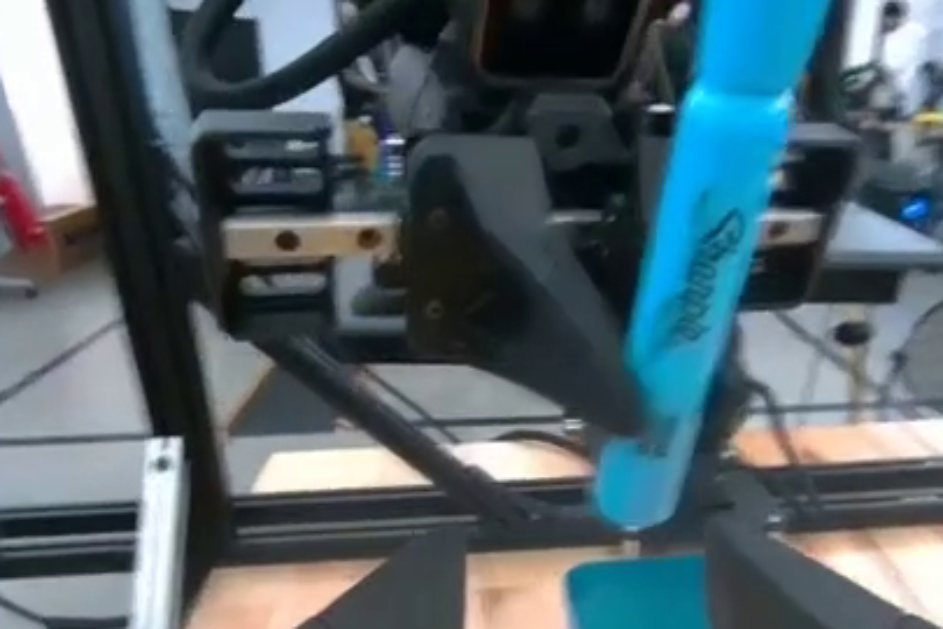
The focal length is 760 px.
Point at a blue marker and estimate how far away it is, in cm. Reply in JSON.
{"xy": [755, 31], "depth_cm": 10.4}
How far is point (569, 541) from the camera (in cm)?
56.8
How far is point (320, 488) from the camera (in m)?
0.65
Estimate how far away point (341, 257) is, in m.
0.20
